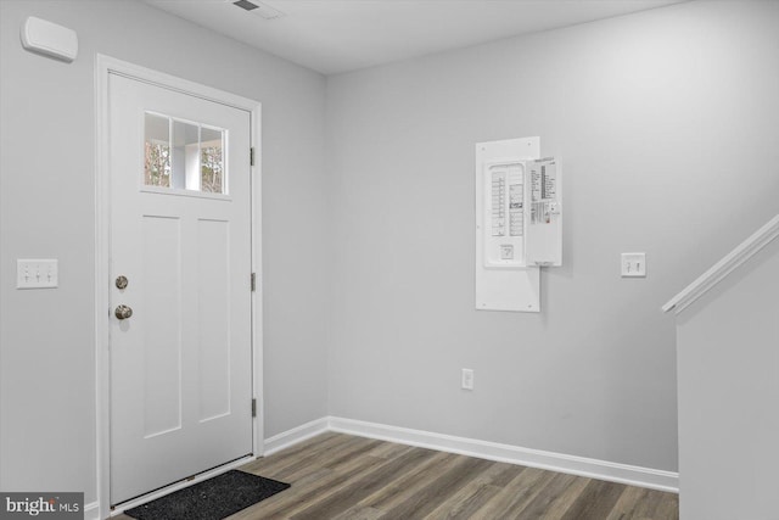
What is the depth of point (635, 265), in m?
3.136
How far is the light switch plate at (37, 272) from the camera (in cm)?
250.8
